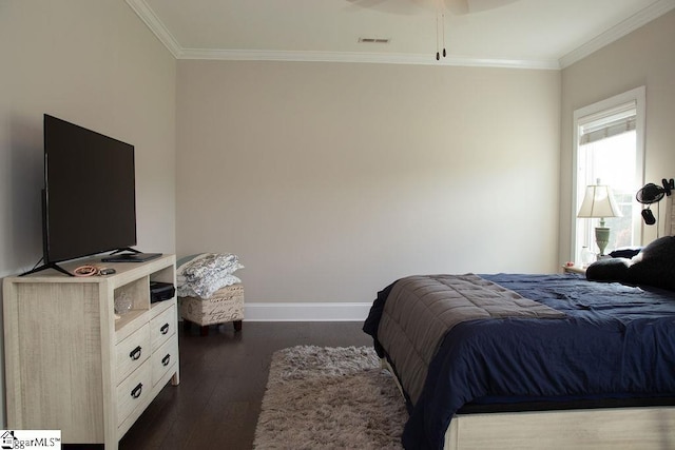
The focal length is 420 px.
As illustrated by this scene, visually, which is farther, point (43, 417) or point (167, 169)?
point (167, 169)

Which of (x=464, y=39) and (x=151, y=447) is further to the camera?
(x=464, y=39)

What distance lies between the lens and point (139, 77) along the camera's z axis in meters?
3.33

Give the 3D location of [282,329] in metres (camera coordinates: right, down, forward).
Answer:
(-0.53, 1.00, 3.98)

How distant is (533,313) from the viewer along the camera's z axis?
183 cm

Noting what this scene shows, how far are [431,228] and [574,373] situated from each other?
2759 mm

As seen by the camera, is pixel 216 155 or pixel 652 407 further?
pixel 216 155

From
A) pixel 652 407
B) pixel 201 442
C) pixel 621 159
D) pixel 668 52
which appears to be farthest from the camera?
pixel 621 159

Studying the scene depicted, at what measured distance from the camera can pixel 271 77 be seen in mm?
4238

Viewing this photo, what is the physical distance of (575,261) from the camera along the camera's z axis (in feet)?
13.8

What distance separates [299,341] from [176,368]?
3.75 ft

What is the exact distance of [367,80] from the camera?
4285 mm

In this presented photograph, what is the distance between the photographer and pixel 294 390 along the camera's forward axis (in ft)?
8.50

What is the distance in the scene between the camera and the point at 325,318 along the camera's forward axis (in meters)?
4.29

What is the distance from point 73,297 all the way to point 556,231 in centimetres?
439

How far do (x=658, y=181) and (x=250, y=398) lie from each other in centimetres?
337

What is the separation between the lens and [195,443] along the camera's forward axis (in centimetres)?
206

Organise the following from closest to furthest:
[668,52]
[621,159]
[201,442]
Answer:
[201,442] < [668,52] < [621,159]

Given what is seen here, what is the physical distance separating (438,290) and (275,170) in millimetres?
2469

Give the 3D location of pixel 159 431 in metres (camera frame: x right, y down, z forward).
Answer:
(-0.93, 1.08, 2.17)

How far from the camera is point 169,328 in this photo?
2.58 meters

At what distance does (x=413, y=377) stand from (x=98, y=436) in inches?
56.4

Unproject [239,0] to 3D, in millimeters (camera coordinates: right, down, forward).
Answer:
(-741, -1706, 3156)
